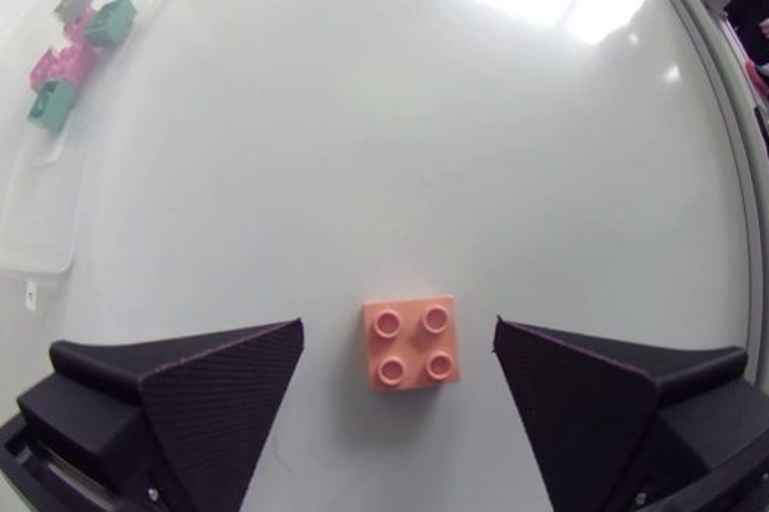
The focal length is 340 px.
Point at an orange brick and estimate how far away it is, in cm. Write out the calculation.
Position in the image: (412, 344)
Edges: (364, 347), (457, 339)
Size in the image = sqrt((457 - 364)**2 + (347 - 339)**2) = 93 px
Actual size ~ 3.1 cm
Distance from the camera = focal length * actual size / size in the image = 340 * 3.1 / 93 = 11.3 cm
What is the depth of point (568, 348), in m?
0.069
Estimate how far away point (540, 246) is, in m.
0.141
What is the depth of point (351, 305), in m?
0.130
